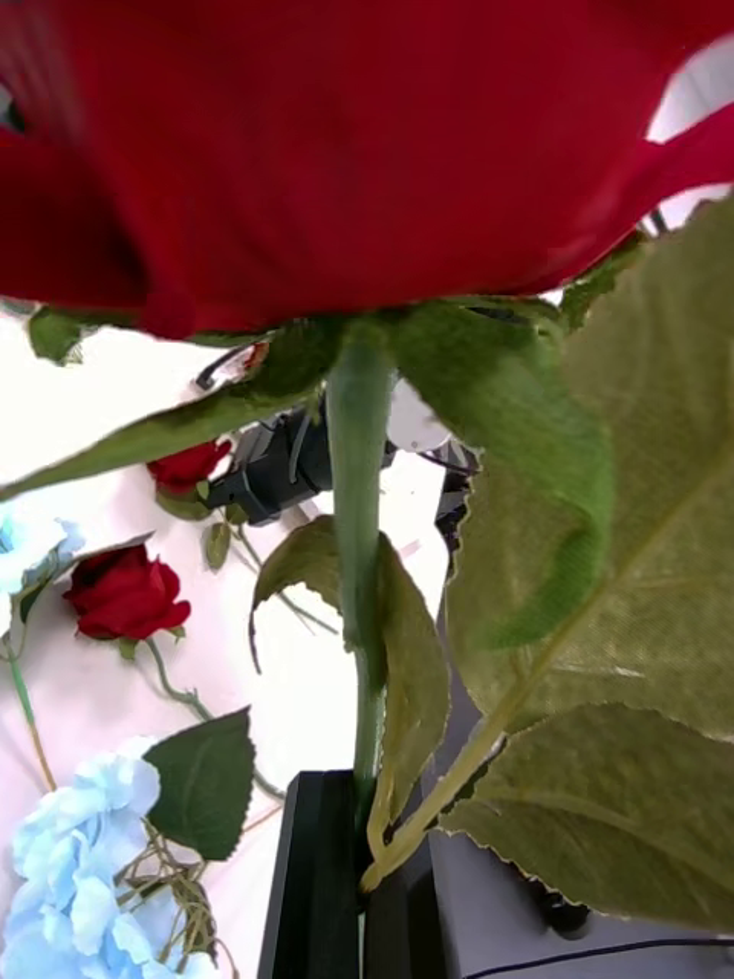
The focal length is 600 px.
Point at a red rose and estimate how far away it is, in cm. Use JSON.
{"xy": [126, 592], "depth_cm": 43.7}
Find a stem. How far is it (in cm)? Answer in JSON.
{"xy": [190, 698], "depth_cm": 50.3}
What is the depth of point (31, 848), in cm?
34.4
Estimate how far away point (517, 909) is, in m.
2.148
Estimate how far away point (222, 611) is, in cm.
58.5
